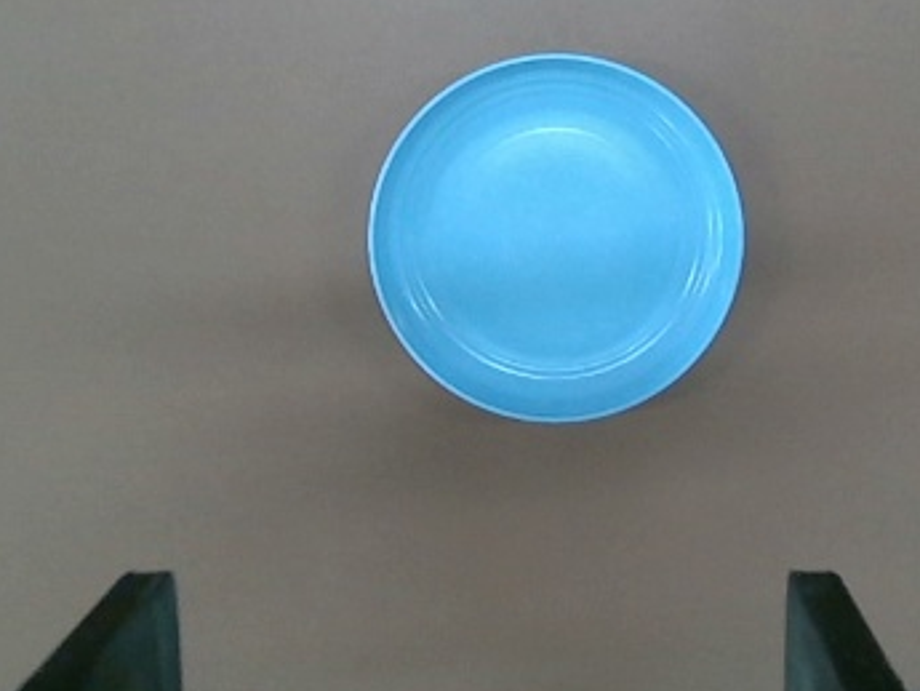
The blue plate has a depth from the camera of 56.2cm.
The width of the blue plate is 19.7cm.
